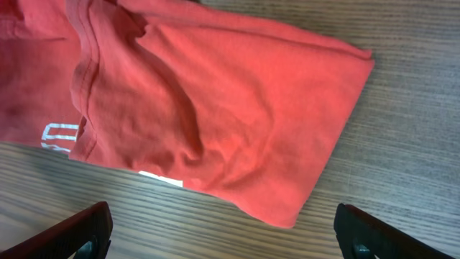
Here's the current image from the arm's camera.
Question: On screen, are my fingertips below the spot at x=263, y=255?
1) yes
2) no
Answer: 2

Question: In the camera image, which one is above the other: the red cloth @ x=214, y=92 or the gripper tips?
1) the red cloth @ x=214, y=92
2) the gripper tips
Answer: 1

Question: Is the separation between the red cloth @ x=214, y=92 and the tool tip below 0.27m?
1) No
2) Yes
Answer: 2

